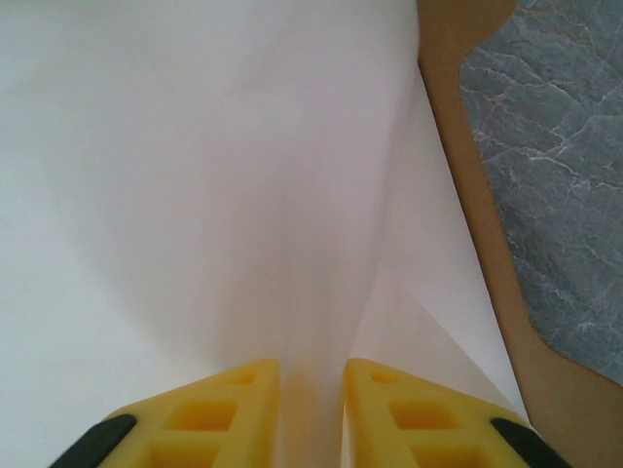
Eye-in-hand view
Report the depth value at the brown cardboard tray seen at (x=477, y=195). I need it in metres. Use a full sentence.

Judging by eye, the brown cardboard tray seen at (x=477, y=195) is 0.129 m from the camera.

Is the camera more than 0.2 m away from the white paper sheet seen at (x=195, y=195)?

no

need distance point (x=588, y=237) to the brown cardboard tray seen at (x=477, y=195)
I need it in metres. Use a full sentence.

The 3D distance between point (x=588, y=237) and the brown cardboard tray seen at (x=477, y=195) comes to 0.043 m.

Calculate the distance from point (x=192, y=67) to the white paper sheet seen at (x=195, y=195). I need it in metres. Use a full sentence.

Measured in 3D, the distance from point (x=192, y=67) to the white paper sheet seen at (x=195, y=195) is 0.040 m.

the depth at point (x=158, y=42)? I need it in metres. Tell me briefly.

Point (x=158, y=42) appears at a camera distance of 0.117 m.

What depth would a depth sensor at the camera report for point (x=316, y=49)? I need it in metres. Tell me briefly.

The camera is separated from point (x=316, y=49) by 0.121 m.

